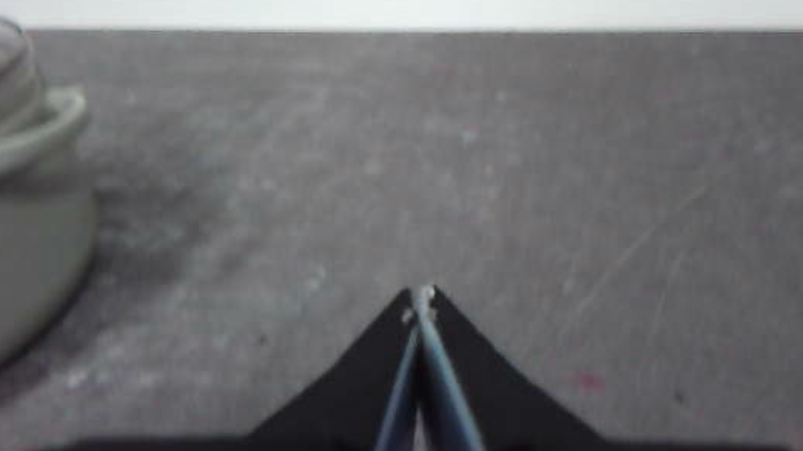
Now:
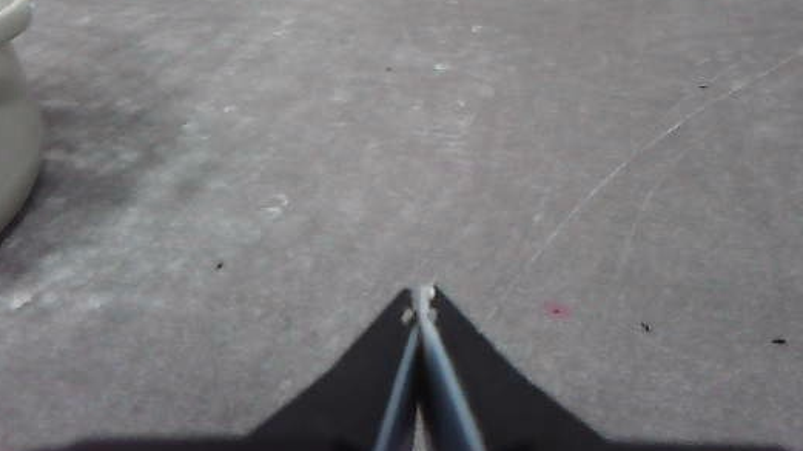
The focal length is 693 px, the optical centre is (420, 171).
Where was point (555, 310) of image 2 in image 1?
[589, 381]
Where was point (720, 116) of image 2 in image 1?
[745, 178]
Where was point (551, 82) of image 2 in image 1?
[576, 148]
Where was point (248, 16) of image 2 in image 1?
[284, 91]
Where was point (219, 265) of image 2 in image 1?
[262, 340]
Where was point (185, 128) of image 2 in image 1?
[228, 204]
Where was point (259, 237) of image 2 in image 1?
[299, 312]
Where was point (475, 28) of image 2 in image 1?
[501, 96]
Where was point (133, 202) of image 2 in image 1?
[180, 279]
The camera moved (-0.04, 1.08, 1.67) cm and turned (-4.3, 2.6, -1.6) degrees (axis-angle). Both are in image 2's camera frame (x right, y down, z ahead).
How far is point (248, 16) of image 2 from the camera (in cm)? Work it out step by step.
Match in image 1: (284, 91)
Lens distortion: small
Corrected for the turn = (284, 91) rotated by (4.3, -2.6, 1.6) degrees = (252, 32)
Parallax in y = 32 - 16 = 16 px
Pixels from centre = 32 - 171 = -139 px
Depth = (focal length · move down - pixels from centre · move ahead) / parallax = (693 · 1.08 - (-139) · 1.67) / 16 = (748.44 - (-232.13)) / 16 = 980.57 / 16 = 61.3 cm
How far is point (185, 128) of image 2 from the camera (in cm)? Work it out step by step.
Match in image 1: (228, 204)
Lens distortion: small
Corrected for the turn = (228, 204) rotated by (4.3, -2.6, 1.6) degrees = (194, 146)
Parallax in y = 146 - 128 = 18 px
Pixels from centre = 146 - 171 = -25 px
Depth = (focal length · move down - pixels from centre · move ahead) / parallax = (693 · 1.08 - (-25) · 1.67) / 18 = (748.44 - (-41.75)) / 18 = 790.19 / 18 = 43.9 cm
